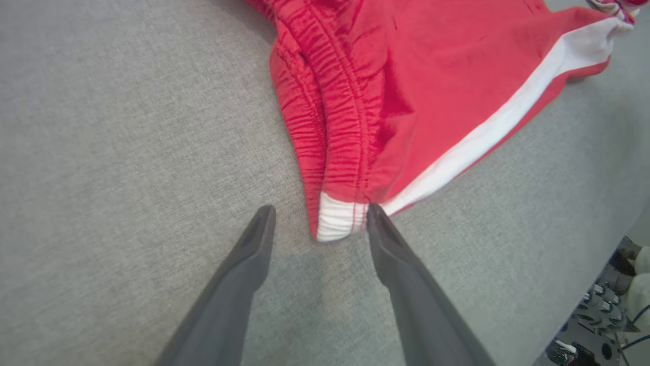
**Question:** Depth estimate for the spot at <265, 110>, please.
a. 0.13 m
b. 0.22 m
**Answer:** a

**Question:** Where along the depth axis is the spot at <309, 87>, counting from the camera?
a. 0.12 m
b. 0.18 m
c. 0.08 m
d. 0.05 m
**Answer:** a

**Question:** Could you figure out which of the spot at <65, 63> and the spot at <92, 233> is farther away?
a. the spot at <92, 233>
b. the spot at <65, 63>
**Answer:** b

**Question:** How far from the camera would you say the spot at <246, 123> is?
a. 0.06 m
b. 0.26 m
c. 0.13 m
d. 0.03 m
**Answer:** c

**Question:** dist the spot at <265, 110> to the spot at <54, 38>?
a. 0.12 m
b. 0.06 m
**Answer:** a

**Question:** The spot at <54, 38> is how far from the camera?
a. 0.20 m
b. 0.12 m
c. 0.07 m
**Answer:** b

**Question:** How far does the spot at <266, 145> lie from the point of view of this shot?
a. 0.07 m
b. 0.12 m
**Answer:** b

